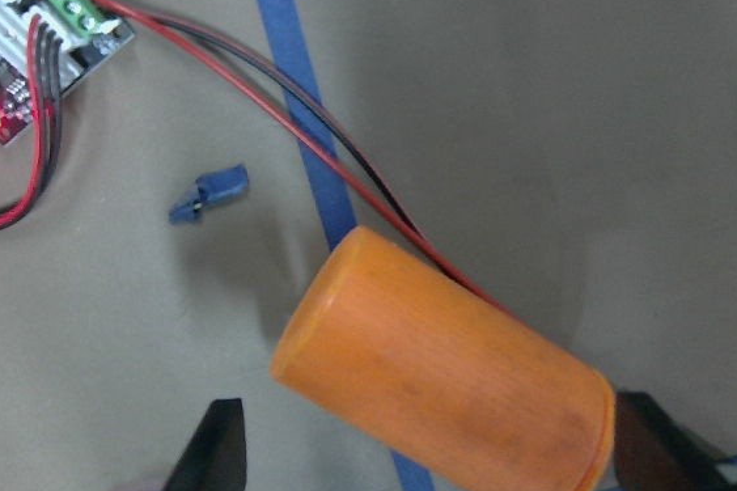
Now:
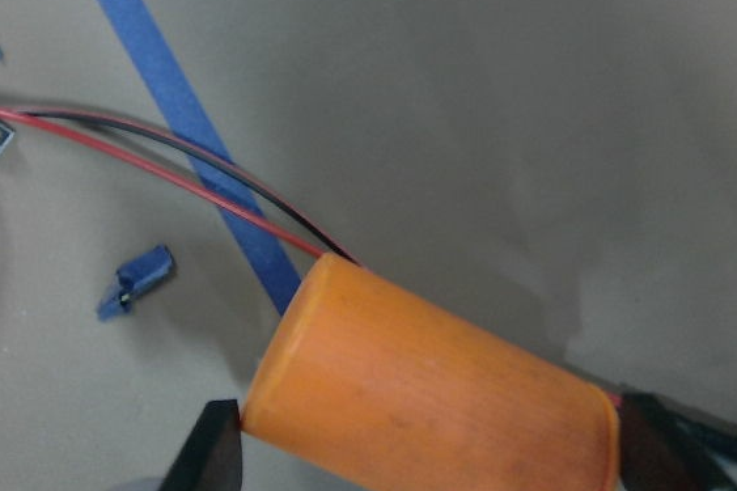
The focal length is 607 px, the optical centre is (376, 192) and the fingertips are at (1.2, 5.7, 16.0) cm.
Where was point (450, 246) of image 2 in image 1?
[499, 226]
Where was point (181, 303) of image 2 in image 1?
[245, 225]
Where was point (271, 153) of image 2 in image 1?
[358, 106]
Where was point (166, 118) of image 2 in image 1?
[273, 52]
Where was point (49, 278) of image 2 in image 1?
[133, 173]
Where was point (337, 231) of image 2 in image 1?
[401, 189]
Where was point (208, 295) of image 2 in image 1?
[272, 221]
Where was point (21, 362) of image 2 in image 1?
[90, 243]
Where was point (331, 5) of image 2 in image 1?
out of view
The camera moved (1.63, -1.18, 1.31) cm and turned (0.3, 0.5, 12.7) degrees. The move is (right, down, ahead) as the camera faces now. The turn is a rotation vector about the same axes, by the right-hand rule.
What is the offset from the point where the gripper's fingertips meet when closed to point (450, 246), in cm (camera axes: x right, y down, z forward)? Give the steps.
In image 1: (499, 226)
Lens distortion: small
Without the rotation = (499, 226) rotated by (-0.3, -0.5, -12.7) degrees = (498, 202)
Parallax in x = 498 − 450 = 48 px
Pixels from centre = 498 − 376 = 122 px
Depth = (focal length × move right − pixels from centre × move ahead) / parallax = (607 × 1.63 − 122 × 1.31) / 48 = (989.41 − 159.82) / 48 = 829.59 / 48 = 17.3 cm
Right of the camera = (x − centre x) × depth / focal length = (450 − 376) × 17.3 / 607 = 2.1 cm
Down from the camera = (y − centre y) × depth / focal length = (246 − 192) × 17.3 / 607 = 1.5 cm
Offset = (right, down, depth) − fingertips = (2.1, 1.5, 17.3) − (1.2, 5.7, 16.0) = (0.9, -4.2, 1.3) cm
If I closed now, would that point be between the fingertips? no
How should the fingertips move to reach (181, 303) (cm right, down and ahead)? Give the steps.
In image 1: (245, 225)
Lens distortion: small
Without the rotation = (245, 225) rotated by (-0.3, -0.5, -12.7) degrees = (250, 257)
Parallax in x = 250 − 181 = 69 px
Pixels from centre = 250 − 376 = -126 px
Depth = (focal length × move right − pixels from centre × move ahead) / parallax = (607 × 1.63 − (-126) × 1.31) / 69 = (989.41 − (-165.06)) / 69 = 1154.47 / 69 = 16.7 cm
Right of the camera = (x − centre x) × depth / focal length = (181 − 376) × 16.7 / 607 = -5.4 cm
Down from the camera = (y − centre y) × depth / focal length = (303 − 192) × 16.7 / 607 = 3.1 cm
Offset = (right, down, depth) − fingertips = (-5.4, 3.1, 16.7) − (1.2, 5.7, 16.0) = (-6.6, -2.6, 0.7) cm
If I closed now, would that point be between the fingertips? no
